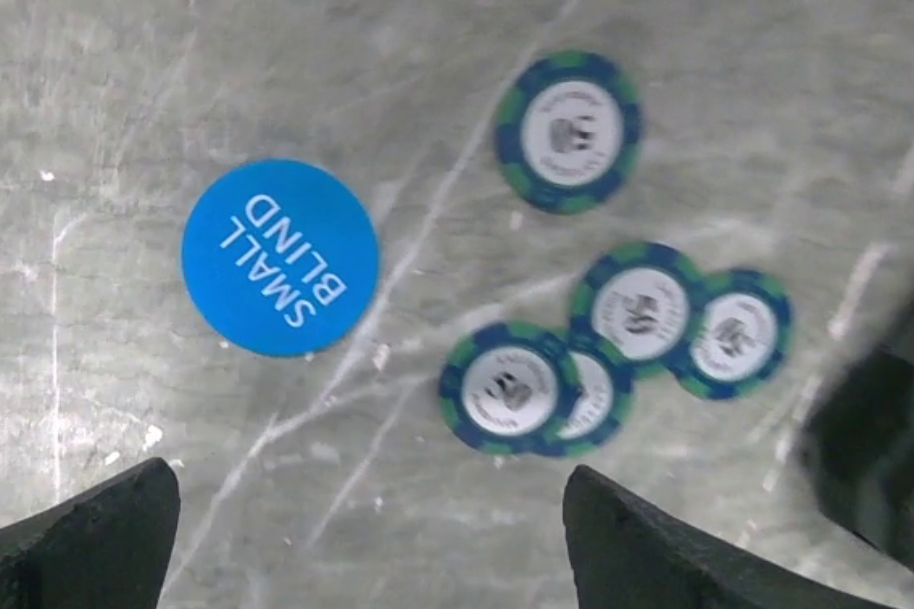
| the blue disc seen at (281, 242) physical width | 50 mm |
